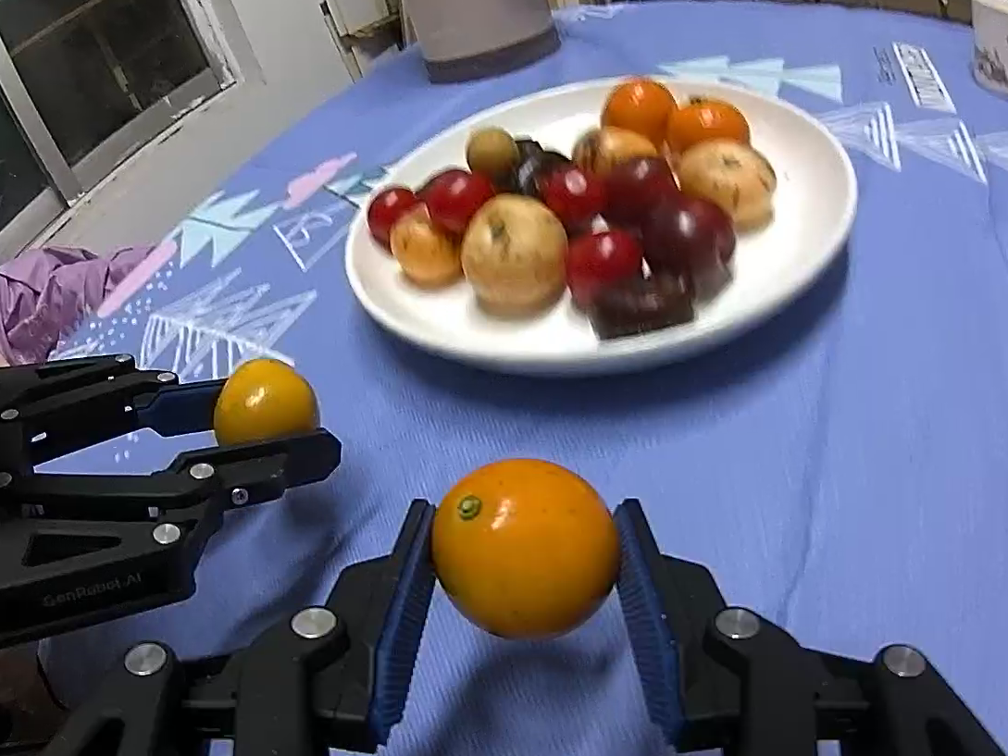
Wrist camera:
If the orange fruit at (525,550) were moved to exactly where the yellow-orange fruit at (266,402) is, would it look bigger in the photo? no
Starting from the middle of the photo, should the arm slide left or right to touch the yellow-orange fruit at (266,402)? left
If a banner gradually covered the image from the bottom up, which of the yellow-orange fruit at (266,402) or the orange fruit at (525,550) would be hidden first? the orange fruit
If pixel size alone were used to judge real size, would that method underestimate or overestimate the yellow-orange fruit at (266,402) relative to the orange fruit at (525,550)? underestimate
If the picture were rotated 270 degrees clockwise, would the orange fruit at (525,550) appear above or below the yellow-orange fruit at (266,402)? above
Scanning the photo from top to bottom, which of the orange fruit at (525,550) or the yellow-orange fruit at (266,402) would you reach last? the orange fruit
